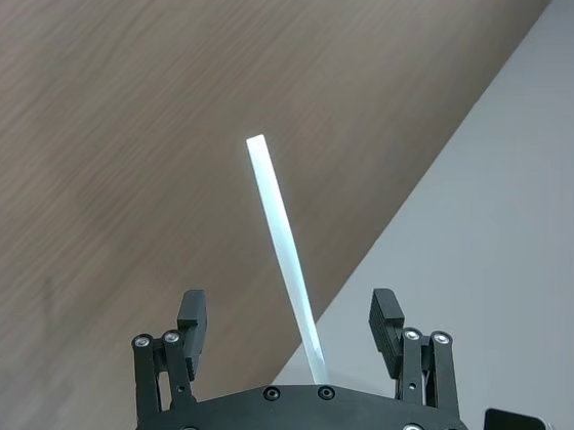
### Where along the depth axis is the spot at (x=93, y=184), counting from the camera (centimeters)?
It's roughly 31.0 centimeters from the lens.

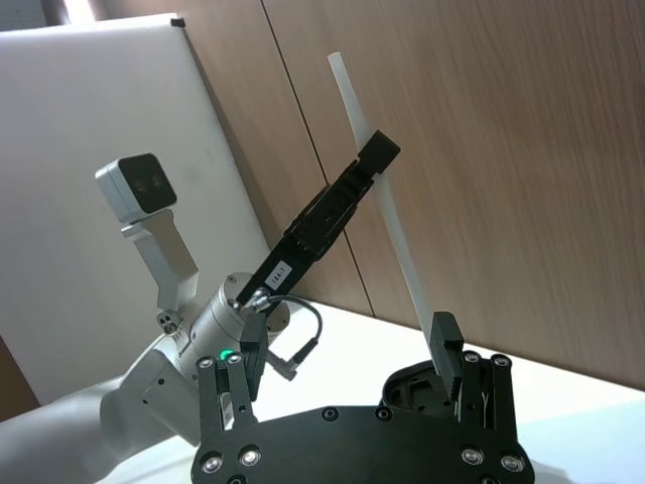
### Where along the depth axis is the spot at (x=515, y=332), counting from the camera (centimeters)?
It's roughly 43.8 centimeters from the lens.

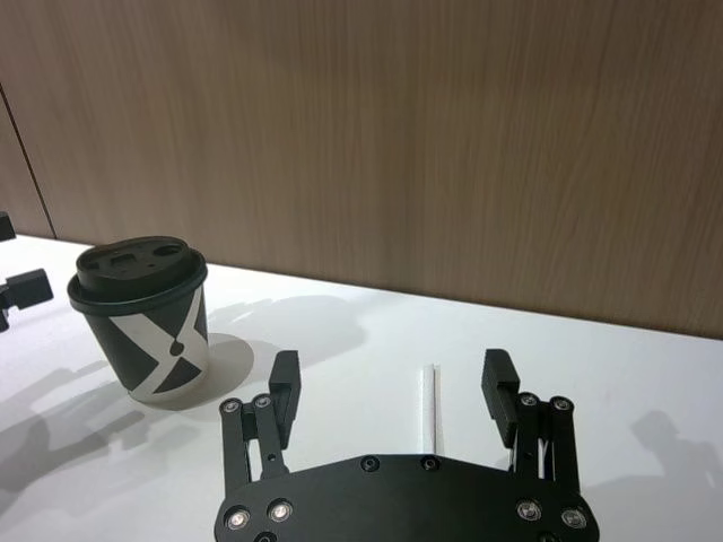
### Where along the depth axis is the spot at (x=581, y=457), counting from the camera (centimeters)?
It's roughly 28.3 centimeters from the lens.

